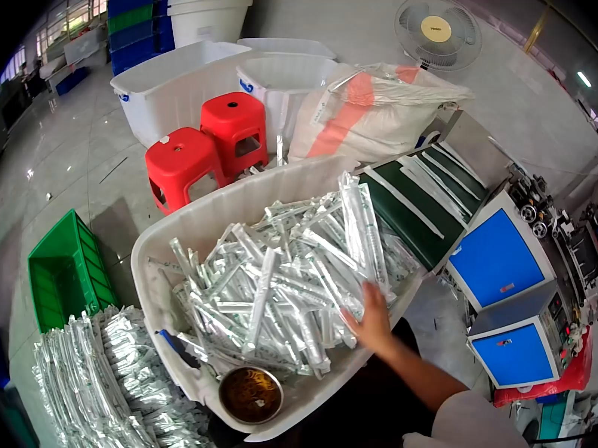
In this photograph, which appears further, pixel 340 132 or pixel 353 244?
pixel 340 132

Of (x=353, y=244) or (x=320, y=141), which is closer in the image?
(x=353, y=244)

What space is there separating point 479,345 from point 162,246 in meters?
1.244

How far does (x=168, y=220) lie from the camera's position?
18.86 inches

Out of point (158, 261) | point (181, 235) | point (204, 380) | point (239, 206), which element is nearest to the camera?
point (204, 380)

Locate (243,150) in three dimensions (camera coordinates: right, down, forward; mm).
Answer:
(-336, -439, 1296)

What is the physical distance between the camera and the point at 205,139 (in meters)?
0.799

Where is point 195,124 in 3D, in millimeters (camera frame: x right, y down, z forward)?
(-591, -569, 1118)

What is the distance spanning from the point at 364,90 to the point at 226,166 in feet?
2.317

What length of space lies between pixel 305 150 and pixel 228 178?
0.407 m

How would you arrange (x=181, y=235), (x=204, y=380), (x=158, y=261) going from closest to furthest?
(x=204, y=380) < (x=158, y=261) < (x=181, y=235)

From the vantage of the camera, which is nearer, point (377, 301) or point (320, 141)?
point (377, 301)

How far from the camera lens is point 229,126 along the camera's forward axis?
0.867 metres

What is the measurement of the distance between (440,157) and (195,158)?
0.958 m

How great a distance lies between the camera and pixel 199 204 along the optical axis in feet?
1.701

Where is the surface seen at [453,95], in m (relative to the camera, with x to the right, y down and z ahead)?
(0.414, -0.364, 0.451)

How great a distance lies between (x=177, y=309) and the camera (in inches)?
20.90

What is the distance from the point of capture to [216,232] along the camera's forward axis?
65.0cm

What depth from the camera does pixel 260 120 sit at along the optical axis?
95.4 cm

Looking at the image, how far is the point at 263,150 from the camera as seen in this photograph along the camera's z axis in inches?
43.82

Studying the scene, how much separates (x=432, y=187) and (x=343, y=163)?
0.304 m

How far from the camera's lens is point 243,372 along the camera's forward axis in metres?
0.420

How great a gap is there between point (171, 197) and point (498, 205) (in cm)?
121.3
